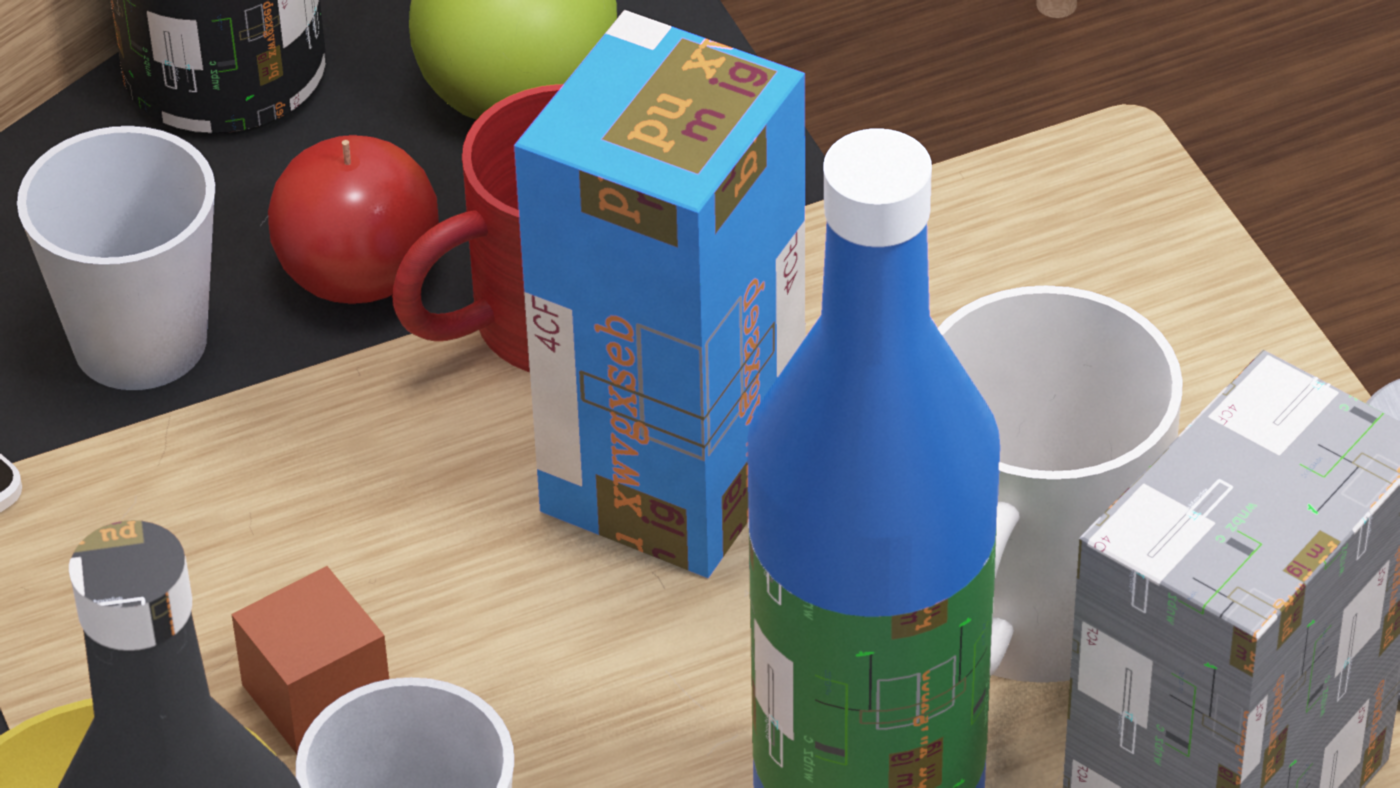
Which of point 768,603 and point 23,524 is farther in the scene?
point 23,524

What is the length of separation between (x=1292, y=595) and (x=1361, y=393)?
286 millimetres

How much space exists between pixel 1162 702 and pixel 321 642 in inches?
11.45

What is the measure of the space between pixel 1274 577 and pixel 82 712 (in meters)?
0.402

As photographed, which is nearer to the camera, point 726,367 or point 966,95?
point 726,367

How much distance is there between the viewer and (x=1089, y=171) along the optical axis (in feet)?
5.439

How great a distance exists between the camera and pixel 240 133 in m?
1.683

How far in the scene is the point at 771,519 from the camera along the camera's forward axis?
1.305m

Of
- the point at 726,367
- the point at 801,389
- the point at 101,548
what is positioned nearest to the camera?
the point at 101,548

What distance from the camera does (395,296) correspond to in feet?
5.091

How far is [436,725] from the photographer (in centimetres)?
138.2

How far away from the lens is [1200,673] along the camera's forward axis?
1323 millimetres

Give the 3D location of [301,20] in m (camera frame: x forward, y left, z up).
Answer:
(1.660, 0.151, 0.142)

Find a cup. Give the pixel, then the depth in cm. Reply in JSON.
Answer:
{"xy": [122, 216], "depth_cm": 159.7}

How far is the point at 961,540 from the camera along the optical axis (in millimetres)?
1303

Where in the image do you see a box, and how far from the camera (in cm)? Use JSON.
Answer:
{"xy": [660, 283], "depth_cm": 142.5}

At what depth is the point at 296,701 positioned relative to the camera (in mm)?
1453

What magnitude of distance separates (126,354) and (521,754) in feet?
0.735

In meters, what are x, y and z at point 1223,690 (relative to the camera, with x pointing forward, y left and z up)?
(1.321, -0.158, -0.090)
